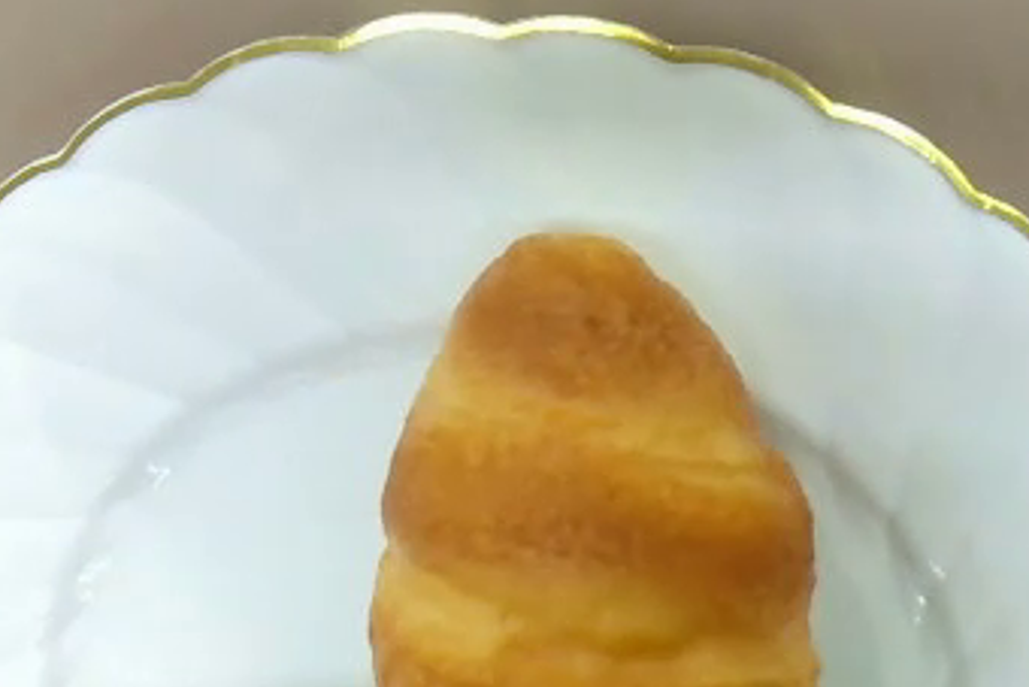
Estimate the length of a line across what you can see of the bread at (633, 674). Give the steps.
Real size ~ 4.6 cm
Opposite edges: (376, 674), (818, 674)
Size in the image = 818 - 376 = 442 px
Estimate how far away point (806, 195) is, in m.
0.122
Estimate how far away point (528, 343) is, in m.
0.107
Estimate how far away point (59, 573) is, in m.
0.148
